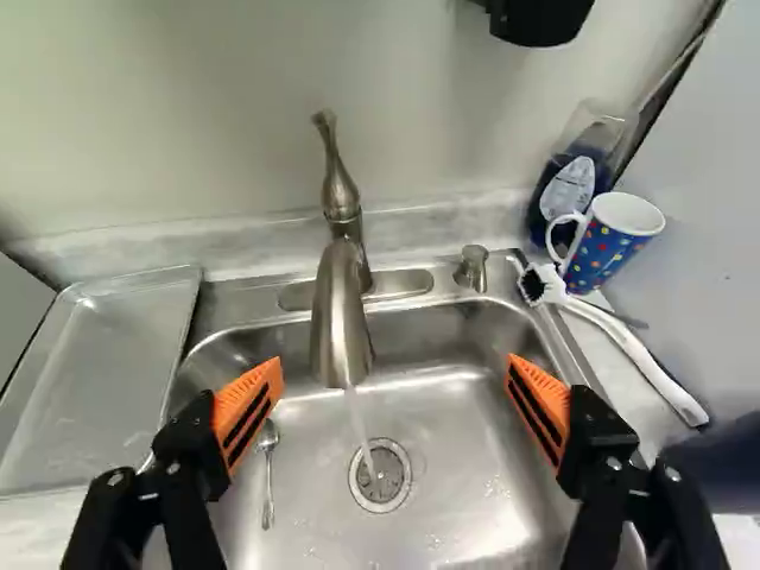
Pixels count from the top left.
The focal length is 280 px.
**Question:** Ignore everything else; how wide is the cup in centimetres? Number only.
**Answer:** 9.4

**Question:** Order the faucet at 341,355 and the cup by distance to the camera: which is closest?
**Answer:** faucet

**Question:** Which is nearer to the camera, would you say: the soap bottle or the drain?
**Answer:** soap bottle

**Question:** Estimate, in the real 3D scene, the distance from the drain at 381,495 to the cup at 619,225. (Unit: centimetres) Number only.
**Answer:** 55.5

